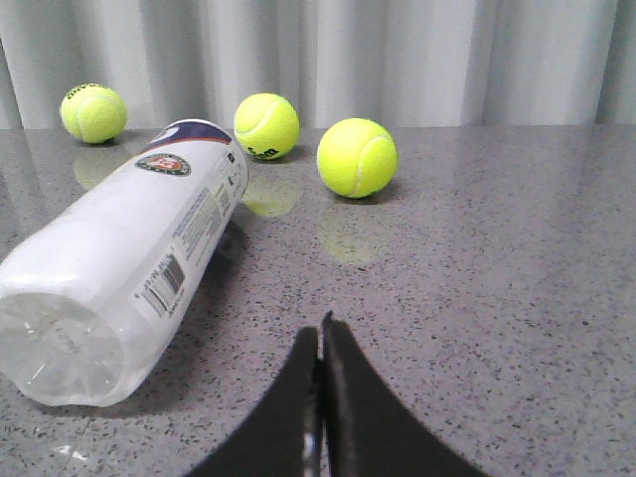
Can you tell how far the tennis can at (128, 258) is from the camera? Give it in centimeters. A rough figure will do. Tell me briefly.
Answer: Maybe 20 cm.
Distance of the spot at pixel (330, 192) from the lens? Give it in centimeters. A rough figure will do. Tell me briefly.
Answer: Somewhere near 43 cm.
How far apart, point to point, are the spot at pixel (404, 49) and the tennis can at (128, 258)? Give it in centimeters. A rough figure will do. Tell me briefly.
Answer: Straight line: 52 cm.
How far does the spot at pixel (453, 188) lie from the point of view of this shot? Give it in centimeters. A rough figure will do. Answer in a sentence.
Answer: The spot at pixel (453, 188) sits about 44 cm away.
